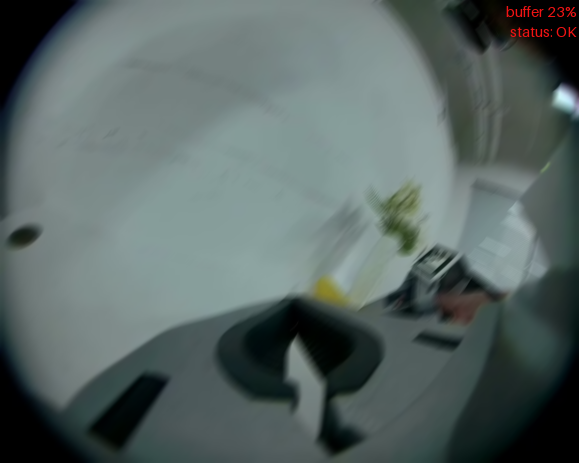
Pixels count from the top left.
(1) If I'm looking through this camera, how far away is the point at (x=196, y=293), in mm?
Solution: 250
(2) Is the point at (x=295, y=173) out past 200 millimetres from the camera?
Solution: yes
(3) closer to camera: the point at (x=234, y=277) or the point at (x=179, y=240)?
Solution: point at (x=179, y=240)
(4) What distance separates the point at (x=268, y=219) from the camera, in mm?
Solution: 270
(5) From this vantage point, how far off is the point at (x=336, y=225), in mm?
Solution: 360
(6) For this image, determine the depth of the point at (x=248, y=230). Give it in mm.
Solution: 260
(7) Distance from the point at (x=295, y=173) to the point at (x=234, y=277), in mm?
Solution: 255
